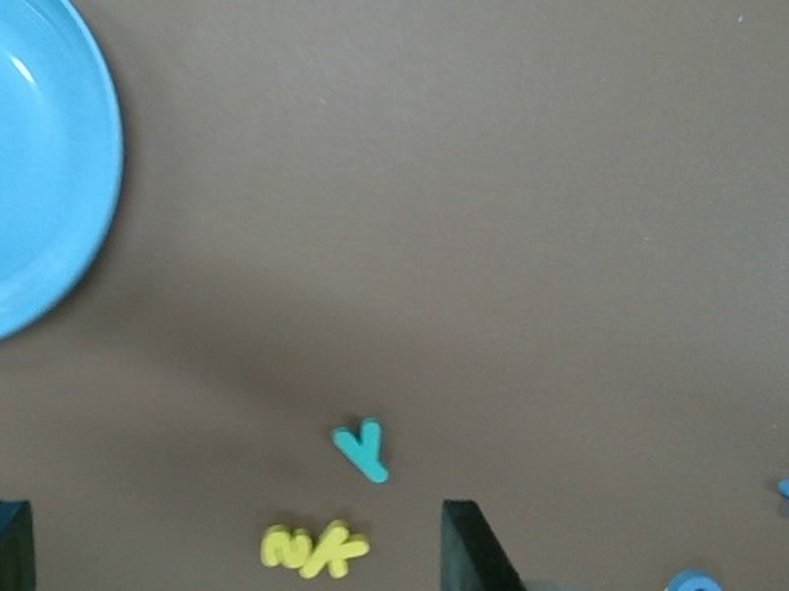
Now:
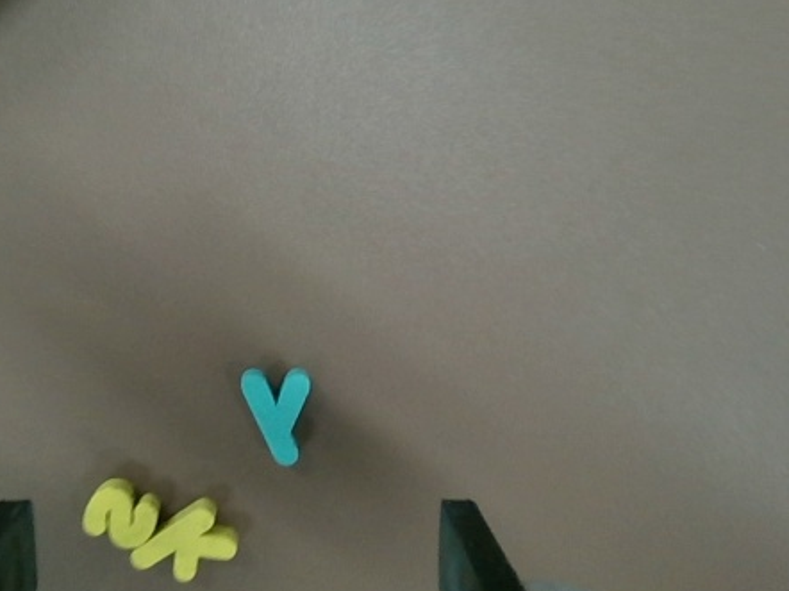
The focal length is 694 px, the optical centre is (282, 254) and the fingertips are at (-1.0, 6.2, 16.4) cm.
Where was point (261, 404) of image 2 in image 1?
[350, 449]
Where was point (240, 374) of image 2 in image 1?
[330, 433]
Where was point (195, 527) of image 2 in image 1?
[336, 540]
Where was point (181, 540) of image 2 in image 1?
[329, 551]
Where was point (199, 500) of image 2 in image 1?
[332, 522]
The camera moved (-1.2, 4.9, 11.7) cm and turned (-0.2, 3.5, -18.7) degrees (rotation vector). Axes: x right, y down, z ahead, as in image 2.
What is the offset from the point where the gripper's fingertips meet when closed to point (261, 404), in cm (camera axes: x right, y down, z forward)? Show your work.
Same point in image 1: (350, 449)
Lens distortion: small
With the camera's turn undone = (350, 449) rotated by (0.2, -3.5, 18.7) degrees = (243, 451)
Disparity in y = 451 - 404 = 47 px
Pixels from centre = 451 - 254 = 197 px
Depth = (focal length × move down - pixels from centre × move ahead) / disparity = (694 × 4.9 - 197 × 11.7) / 47 = (3400.6 - 2304.9) / 47 = 1095.7 / 47 = 23.3 cm
Right of the camera = (x - centre x) × depth / focal length = (261 - 282) × 23.3 / 694 = -0.7 cm
Down from the camera = (y - centre y) × depth / focal length = (404 - 254) × 23.3 / 694 = 5.0 cm
Offset = (right, down, depth) - fingertips = (-0.7, 5.0, 23.3) - (-1.0, 6.2, 16.4) = (0.3, -1.2, 6.9) cm
Between the fingers? no
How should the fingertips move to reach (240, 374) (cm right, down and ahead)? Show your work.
Same point in image 1: (330, 433)
Lens distortion: small
With the camera's turn undone = (330, 433) rotated by (0.2, -3.5, 18.7) degrees = (229, 430)
Disparity in y = 430 - 374 = 56 px
Pixels from centre = 430 - 254 = 176 px
Depth = (focal length × move down - pixels from centre × move ahead) / disparity = (694 × 4.9 - 176 × 11.7) / 56 = (3400.6 - 2059.2) / 56 = 1341.4 / 56 = 24.0 cm
Right of the camera = (x - centre x) × depth / focal length = (240 - 282) × 24.0 / 694 = -1.5 cm
Down from the camera = (y - centre y) × depth / focal length = (374 - 254) × 24.0 / 694 = 4.1 cm
Offset = (right, down, depth) - fingertips = (-1.5, 4.1, 24.0) - (-1.0, 6.2, 16.4) = (-0.5, -2.1, 7.6) cm
Between the fingers? no
